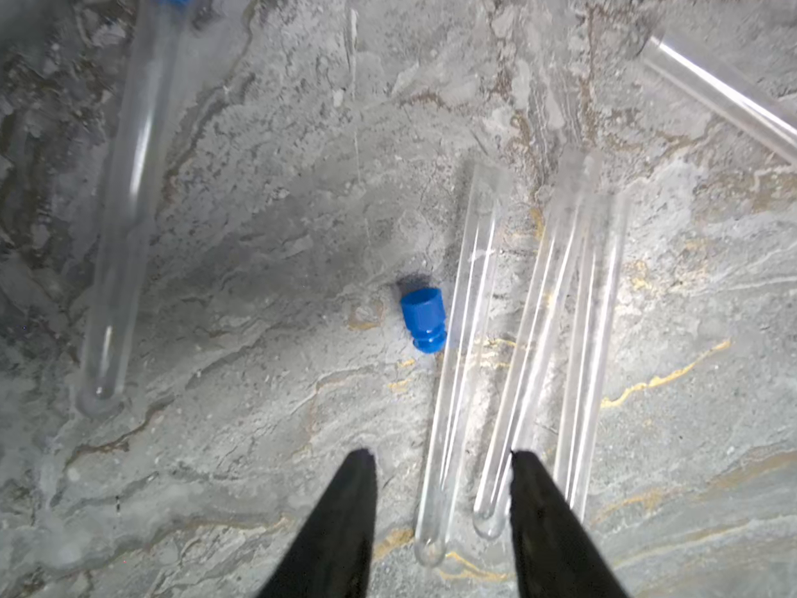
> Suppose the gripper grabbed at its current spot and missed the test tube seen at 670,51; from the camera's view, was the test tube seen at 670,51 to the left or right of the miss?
right
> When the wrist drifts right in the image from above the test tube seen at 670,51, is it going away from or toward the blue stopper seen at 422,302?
away from
